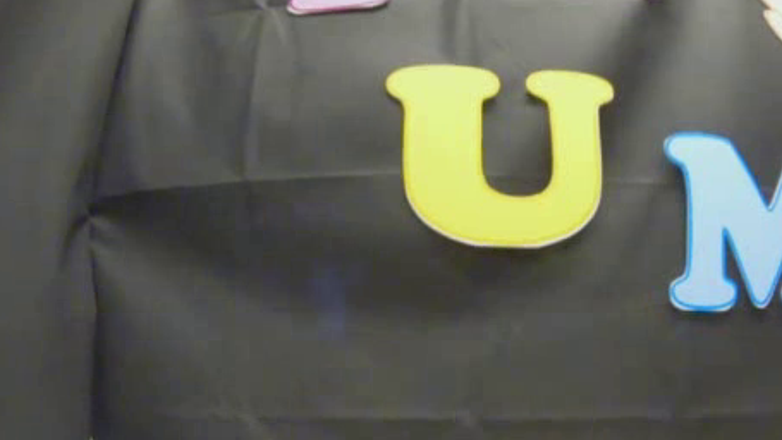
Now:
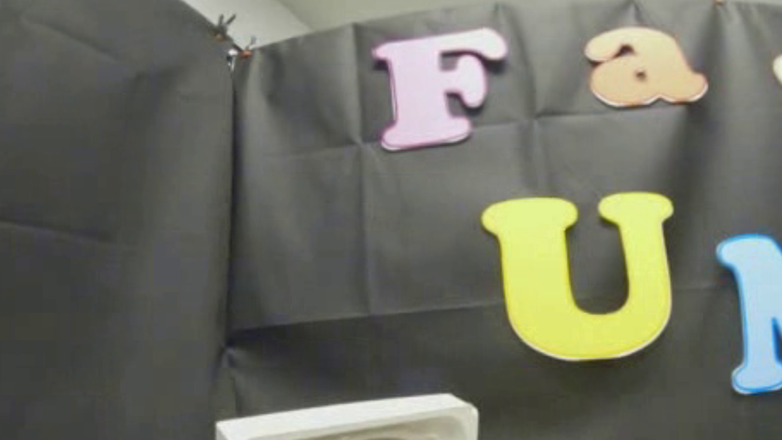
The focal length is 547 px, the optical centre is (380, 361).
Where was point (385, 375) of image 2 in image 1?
[261, 252]
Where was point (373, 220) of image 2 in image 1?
[264, 82]
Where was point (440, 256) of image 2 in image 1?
[334, 122]
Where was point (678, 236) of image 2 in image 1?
[618, 125]
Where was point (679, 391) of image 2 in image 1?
[604, 297]
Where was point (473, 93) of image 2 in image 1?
out of view
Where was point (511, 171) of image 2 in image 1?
[430, 41]
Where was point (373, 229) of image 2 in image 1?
[263, 95]
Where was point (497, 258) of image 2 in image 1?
[399, 125]
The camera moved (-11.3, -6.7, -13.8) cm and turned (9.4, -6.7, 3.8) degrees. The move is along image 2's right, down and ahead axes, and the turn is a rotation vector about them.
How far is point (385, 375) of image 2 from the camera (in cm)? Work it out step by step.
In image 1: (261, 252)
Lens distortion: too large to triangulate
Depth: about 100.8 cm
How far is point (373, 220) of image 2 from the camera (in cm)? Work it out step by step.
In image 1: (264, 82)
Lens distortion: too large to triangulate
Depth: about 105.0 cm
